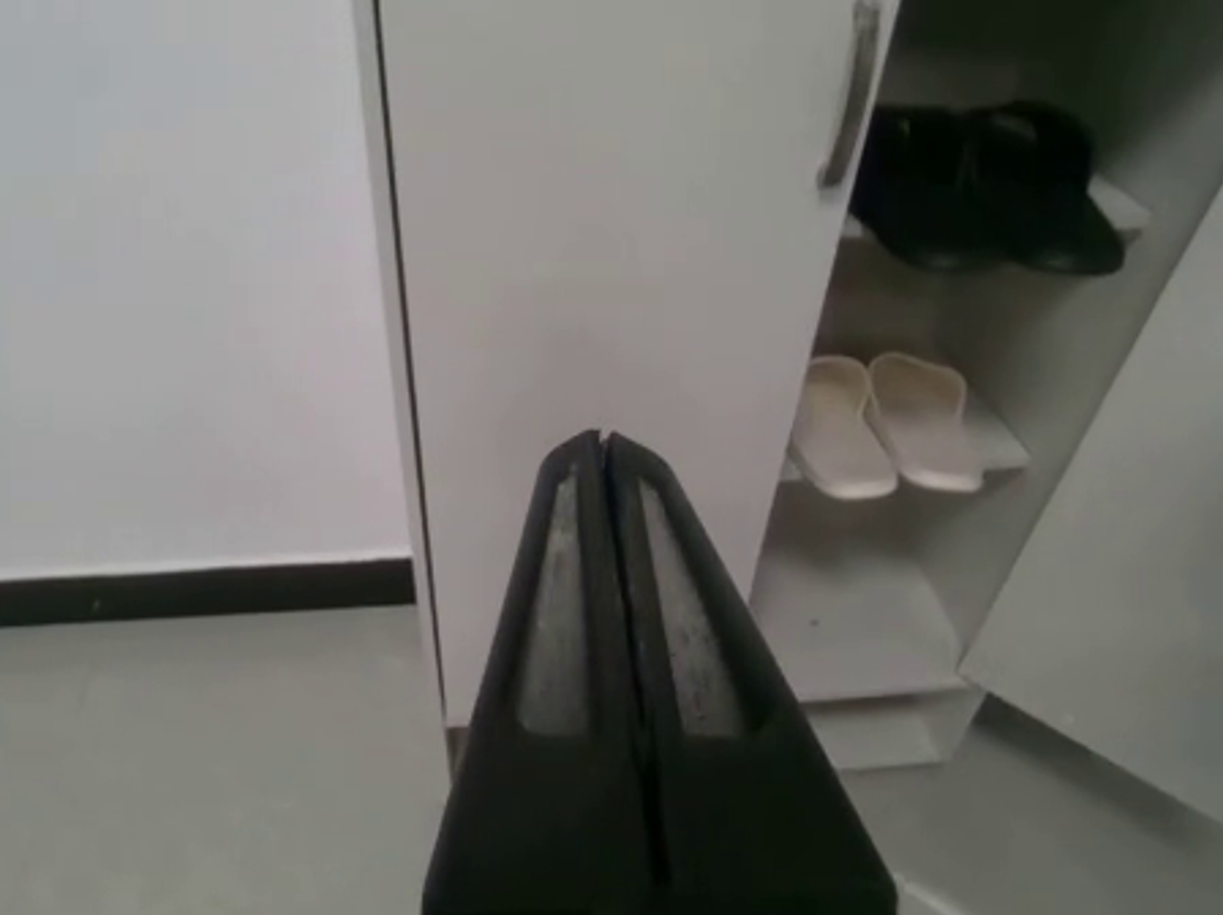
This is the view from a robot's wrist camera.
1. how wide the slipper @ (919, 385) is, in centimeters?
7.3 cm
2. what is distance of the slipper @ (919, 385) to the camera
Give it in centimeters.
74.9 cm
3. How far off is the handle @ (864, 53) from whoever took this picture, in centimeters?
42.3 cm
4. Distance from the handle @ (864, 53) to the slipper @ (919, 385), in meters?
0.385 m
